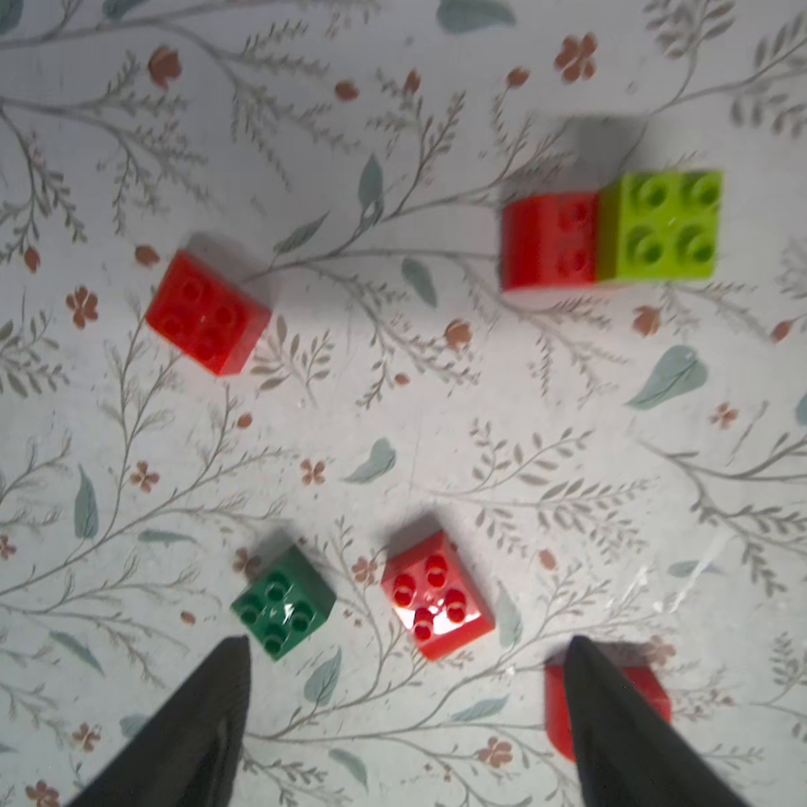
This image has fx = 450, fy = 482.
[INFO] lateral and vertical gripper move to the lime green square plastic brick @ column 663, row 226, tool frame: right 3.4 in, then up 2.7 in
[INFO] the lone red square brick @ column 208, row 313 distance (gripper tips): 5.8 in
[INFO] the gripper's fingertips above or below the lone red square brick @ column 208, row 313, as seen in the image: below
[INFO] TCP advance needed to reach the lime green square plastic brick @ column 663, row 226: 3.6 in
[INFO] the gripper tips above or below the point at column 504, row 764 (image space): above
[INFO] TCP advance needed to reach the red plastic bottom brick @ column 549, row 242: 4.5 in
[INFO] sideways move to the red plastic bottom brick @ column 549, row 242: right 2.2 in
